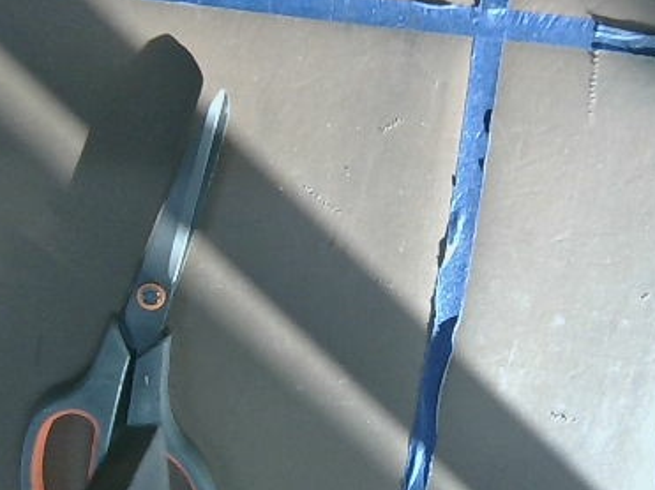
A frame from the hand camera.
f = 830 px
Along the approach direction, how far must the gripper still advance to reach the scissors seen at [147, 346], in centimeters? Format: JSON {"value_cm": 14.0}
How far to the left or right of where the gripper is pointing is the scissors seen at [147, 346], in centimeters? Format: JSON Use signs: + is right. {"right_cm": -9.1}
